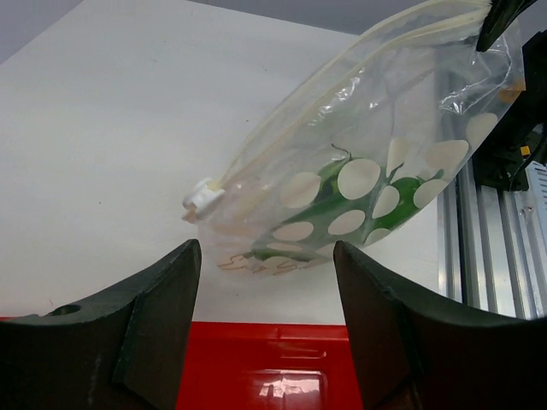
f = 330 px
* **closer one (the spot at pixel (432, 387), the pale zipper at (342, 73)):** The spot at pixel (432, 387).
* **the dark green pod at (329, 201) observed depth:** 21.7 centimeters.
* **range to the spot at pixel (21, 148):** 44.2 centimeters.
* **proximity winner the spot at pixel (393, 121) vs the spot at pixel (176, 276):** The spot at pixel (176, 276).
